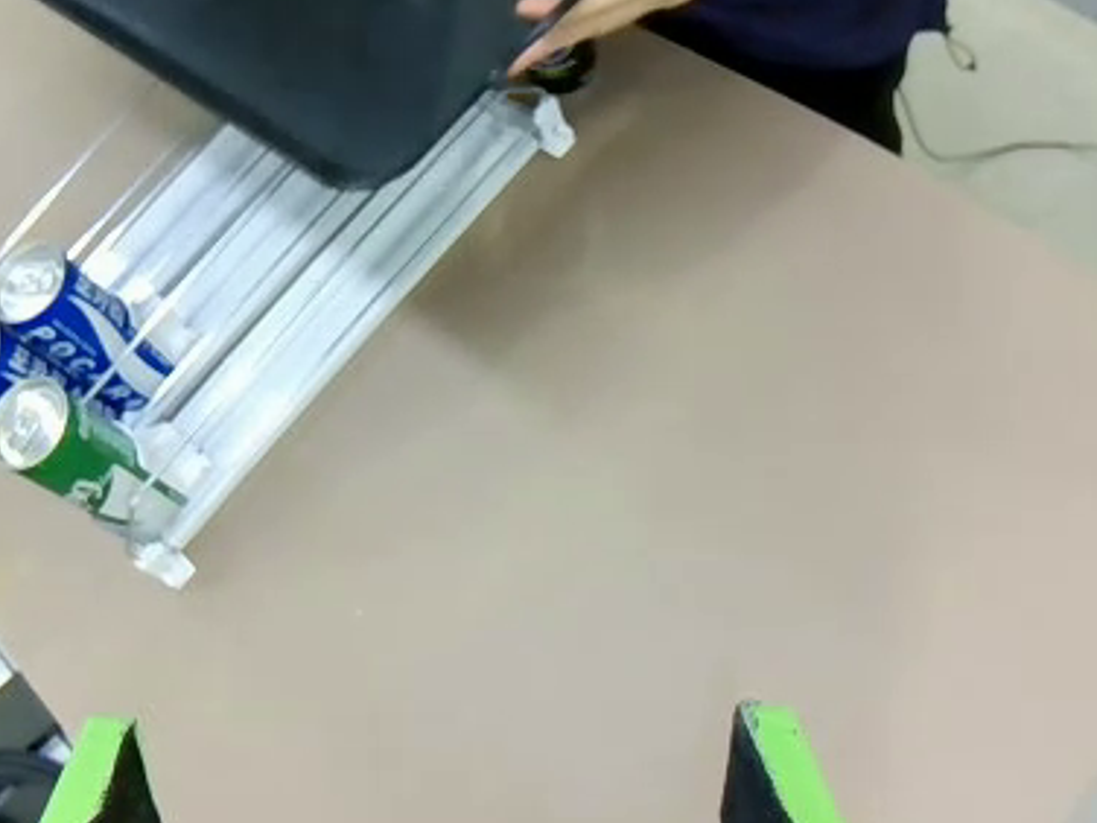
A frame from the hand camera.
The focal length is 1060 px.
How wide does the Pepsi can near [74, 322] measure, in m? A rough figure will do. 0.06 m
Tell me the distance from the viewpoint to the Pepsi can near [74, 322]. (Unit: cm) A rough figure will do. 58 cm
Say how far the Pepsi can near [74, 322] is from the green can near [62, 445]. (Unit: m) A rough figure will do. 0.09 m
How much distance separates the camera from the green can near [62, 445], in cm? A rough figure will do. 52 cm
